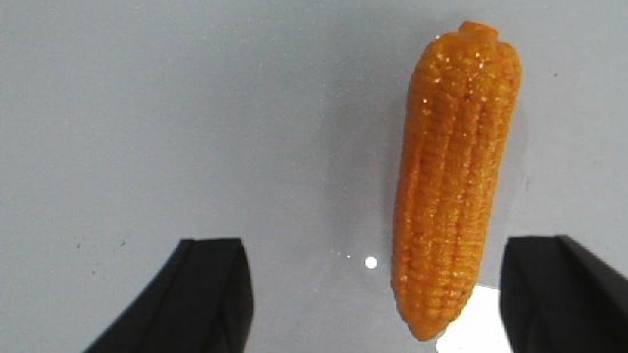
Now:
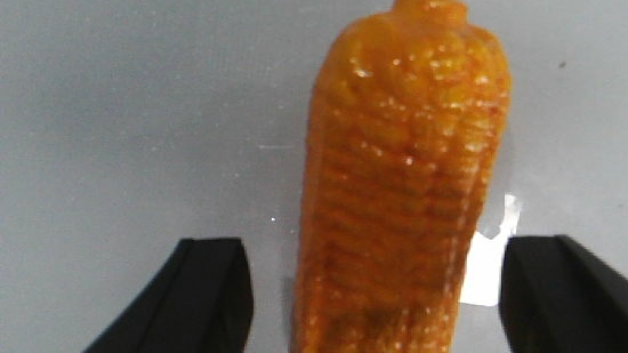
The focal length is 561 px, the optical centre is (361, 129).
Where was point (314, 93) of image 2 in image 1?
[415, 72]
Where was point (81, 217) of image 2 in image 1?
[267, 156]
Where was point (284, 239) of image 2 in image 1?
[385, 175]
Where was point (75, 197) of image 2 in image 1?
[265, 144]
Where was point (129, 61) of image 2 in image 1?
[304, 66]
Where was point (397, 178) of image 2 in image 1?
[460, 112]
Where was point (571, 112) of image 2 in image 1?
[561, 103]
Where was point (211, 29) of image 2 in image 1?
[351, 49]
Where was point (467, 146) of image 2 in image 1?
[497, 97]
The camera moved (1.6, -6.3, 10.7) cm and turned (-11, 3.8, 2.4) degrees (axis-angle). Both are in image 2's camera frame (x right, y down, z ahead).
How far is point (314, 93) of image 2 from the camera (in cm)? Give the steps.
Match in image 1: (415, 72)
Lens distortion: small
Corrected for the turn = (415, 72) rotated by (11, -3.8, -2.4) degrees = (374, -41)
Shift in y = -41 - 93 = -134 px
Pixels from centre = -41 - 129 = -170 px
Depth = (focal length * move down - pixels from centre * move ahead) / shift = (561 * (-6.3) - (-170) * 10.7) / (-134) = (-3534.3 - (-1819)) / (-134) = -1715.3 / (-134) = 12.8 cm
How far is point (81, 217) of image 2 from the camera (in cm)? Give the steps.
Match in image 1: (267, 156)
Lens distortion: small
Corrected for the turn = (267, 156) rotated by (11, -3.8, -2.4) degrees = (226, 52)
Shift in y = 52 - 217 = -165 px
Pixels from centre = 52 - 129 = -77 px
Depth = (focal length * move down - pixels from centre * move ahead) / shift = (561 * (-6.3) - (-77) * 10.7) / (-165) = (-3534.3 - (-823.9)) / (-165) = -2710.4 / (-165) = 16.4 cm
